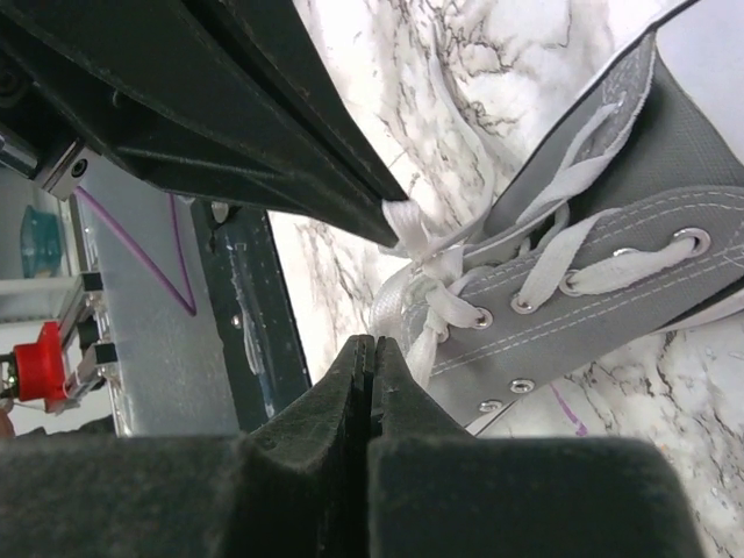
Is the straight-line separation between the top metal eyelet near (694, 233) and the gripper's fingertips more than 0.06 meters? (Y/N) Y
answer left or right: which way must the shoe move to be horizontally centred in the image? Left
